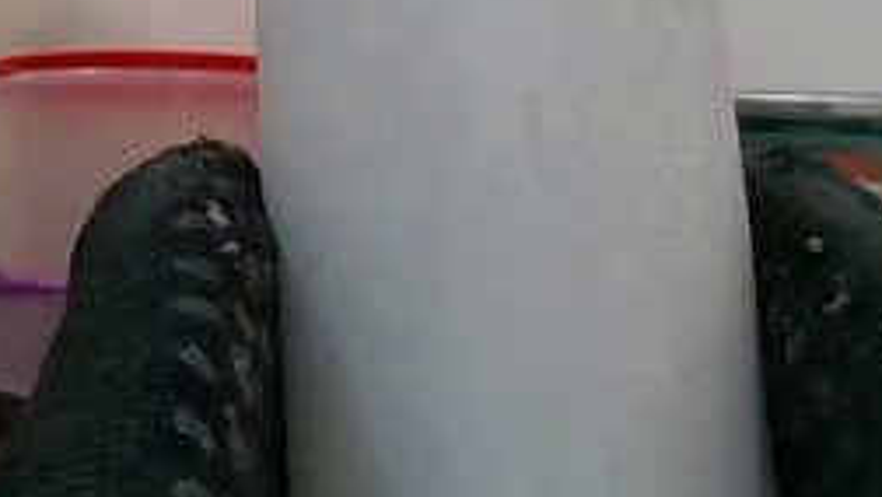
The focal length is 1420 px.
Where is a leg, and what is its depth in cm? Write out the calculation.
Pixel: (495, 176)
Endpoints: (269, 149), (734, 132)
Span in pixels = √((734 − 269)² + (149 − 132)²) = 465 px
Physical span ≈ 2.8 cm
Distance = focal length × physical span ÷ span in pixels = 1420 × 2.8 ÷ 465 = 8.6 cm
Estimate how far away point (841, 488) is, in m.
0.070
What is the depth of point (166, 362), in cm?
6.9
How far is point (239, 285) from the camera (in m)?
0.078
